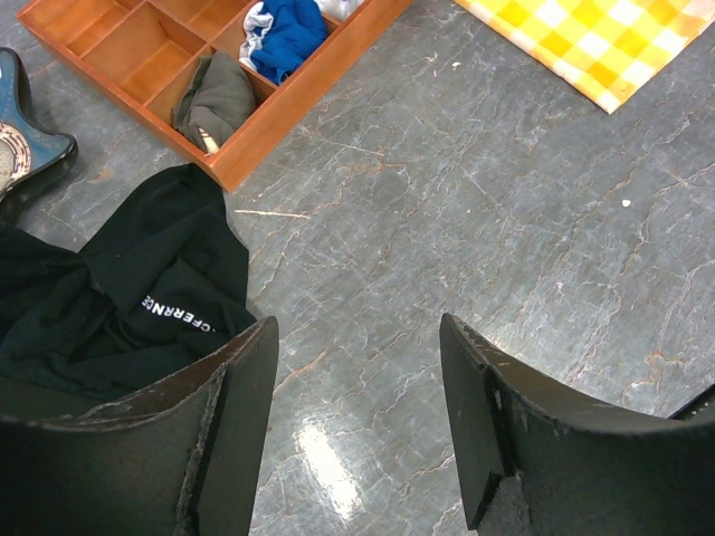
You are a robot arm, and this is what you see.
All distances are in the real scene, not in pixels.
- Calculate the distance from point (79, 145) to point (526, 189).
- It's about 0.419 m.
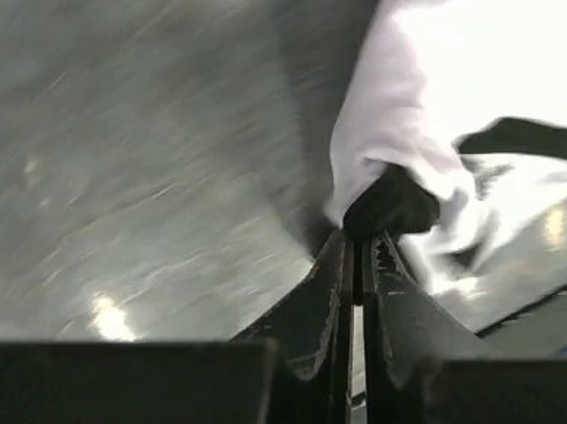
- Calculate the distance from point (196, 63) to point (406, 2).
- It's about 0.068 m.
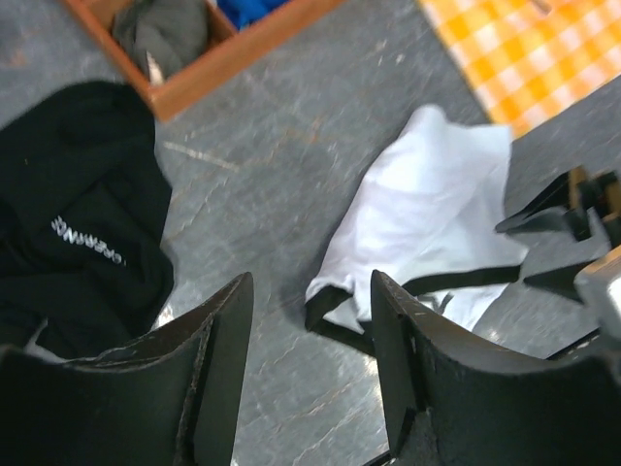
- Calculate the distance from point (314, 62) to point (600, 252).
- It's about 0.380 m.
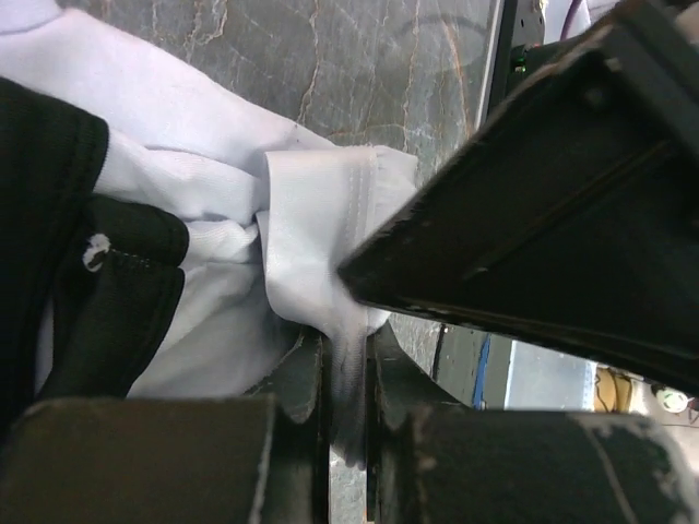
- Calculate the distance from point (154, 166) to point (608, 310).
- It's about 0.097 m.
